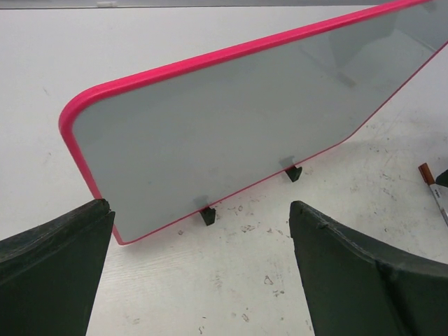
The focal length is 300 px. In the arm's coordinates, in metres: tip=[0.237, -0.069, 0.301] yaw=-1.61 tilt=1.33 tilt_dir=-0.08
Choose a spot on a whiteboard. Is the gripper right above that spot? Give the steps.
Whiteboard: at (185, 131)
Spot straight below the gripper: (165, 274)
Offset right in the picture ≈ -0.005 m, ignoring height (the point only appears right of the landing spot because of the viewpoint)
Offset up in the picture ≈ 0.074 m
Picture right, in the arm's axes = (cos(yaw), sin(yaw)) = (cos(-1.61), sin(-1.61)) = (-0.039, -0.999)
Picture up, in the arm's axes = (-sin(yaw), cos(yaw)) = (0.999, -0.039)
Move = offset right × picture right + offset up × picture up = -0.005 × (-0.039, -0.999) + 0.074 × (0.999, -0.039) = (0.074, 0.002) m
New position = tip + move = (0.237, -0.069) + (0.074, 0.002) = (0.311, -0.067) m
Distance to move = √(0.074² + 0.002²) = 0.074 m
Lined up (within 0.02 m)? 0.074 ≥ 0.02, so no
